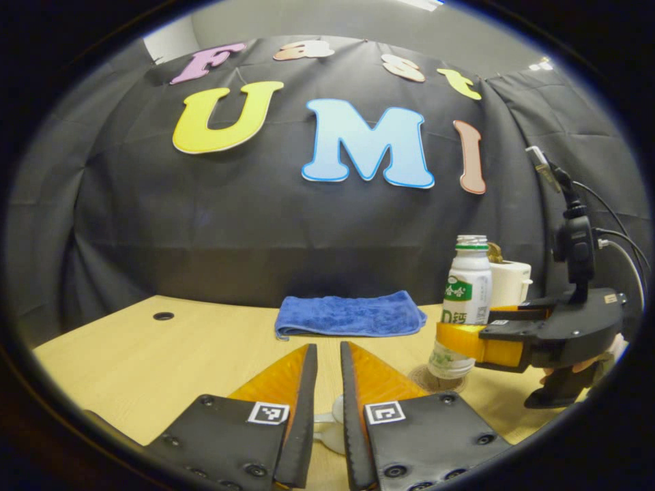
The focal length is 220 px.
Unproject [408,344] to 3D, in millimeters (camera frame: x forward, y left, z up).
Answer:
(390, -169, -232)

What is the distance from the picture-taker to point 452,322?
0.679 feet

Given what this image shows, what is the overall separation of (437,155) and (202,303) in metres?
0.923

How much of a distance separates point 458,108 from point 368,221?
72.4 cm

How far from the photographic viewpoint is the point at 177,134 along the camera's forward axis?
1.595 ft

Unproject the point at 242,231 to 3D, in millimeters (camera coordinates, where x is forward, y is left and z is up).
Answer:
(556, 229, 44)

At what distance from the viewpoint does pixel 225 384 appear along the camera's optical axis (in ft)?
0.773

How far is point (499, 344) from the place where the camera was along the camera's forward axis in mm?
142

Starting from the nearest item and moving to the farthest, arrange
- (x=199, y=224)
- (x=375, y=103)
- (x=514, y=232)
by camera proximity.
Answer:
(x=199, y=224)
(x=375, y=103)
(x=514, y=232)

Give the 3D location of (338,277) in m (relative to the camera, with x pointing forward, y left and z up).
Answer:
(0.594, -0.031, -0.099)

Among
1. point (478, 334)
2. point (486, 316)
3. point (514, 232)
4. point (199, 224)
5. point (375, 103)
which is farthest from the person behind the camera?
point (514, 232)

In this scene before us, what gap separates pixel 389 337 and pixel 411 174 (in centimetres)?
51.5

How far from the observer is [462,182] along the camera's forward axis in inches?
24.13

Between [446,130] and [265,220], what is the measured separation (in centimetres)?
72.1

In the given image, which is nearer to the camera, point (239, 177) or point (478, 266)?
point (478, 266)

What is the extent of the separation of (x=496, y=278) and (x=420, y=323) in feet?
0.733

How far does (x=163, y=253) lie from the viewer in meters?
0.524

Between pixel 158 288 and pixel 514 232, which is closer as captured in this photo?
pixel 158 288

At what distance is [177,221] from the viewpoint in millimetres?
522

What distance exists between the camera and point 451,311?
8.34 inches

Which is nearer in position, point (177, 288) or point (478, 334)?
point (478, 334)

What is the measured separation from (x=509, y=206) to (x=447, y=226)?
37.0 centimetres

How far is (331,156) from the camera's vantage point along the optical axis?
58.1cm
